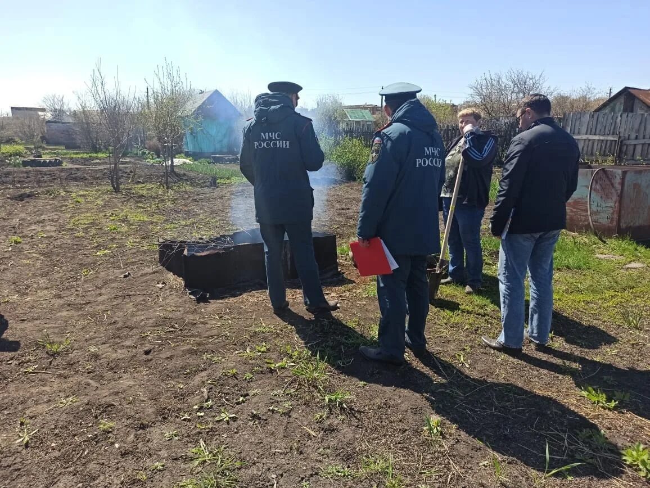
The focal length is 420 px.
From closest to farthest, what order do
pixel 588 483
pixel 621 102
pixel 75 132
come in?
pixel 588 483 → pixel 621 102 → pixel 75 132

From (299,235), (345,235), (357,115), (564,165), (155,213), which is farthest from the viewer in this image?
(357,115)

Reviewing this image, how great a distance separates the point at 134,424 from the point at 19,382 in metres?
1.10

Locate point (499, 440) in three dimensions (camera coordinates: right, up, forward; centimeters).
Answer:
(97, -110, 235)

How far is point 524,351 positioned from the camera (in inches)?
132

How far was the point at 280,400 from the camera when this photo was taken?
2.69 m

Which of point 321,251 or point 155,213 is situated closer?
point 321,251

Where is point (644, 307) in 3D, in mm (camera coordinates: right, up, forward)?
(3127, -624, 4125)

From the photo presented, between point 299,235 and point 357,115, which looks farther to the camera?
point 357,115

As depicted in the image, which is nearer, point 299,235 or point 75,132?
point 299,235

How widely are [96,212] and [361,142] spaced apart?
10812 mm

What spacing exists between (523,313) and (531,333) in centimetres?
39

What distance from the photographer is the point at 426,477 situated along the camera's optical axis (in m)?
2.10

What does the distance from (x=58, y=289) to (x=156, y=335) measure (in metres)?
1.94

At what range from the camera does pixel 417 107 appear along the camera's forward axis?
9.15 feet

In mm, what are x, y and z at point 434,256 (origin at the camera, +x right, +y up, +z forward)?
(1308, -144, 5016)

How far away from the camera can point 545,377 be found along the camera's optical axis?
2.99 m

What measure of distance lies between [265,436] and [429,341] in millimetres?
1659

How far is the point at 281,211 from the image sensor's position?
3.62 metres

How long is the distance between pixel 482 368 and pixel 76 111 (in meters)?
29.9

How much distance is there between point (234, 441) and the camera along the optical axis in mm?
2336

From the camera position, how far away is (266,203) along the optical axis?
143 inches

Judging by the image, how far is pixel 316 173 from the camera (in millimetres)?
14930
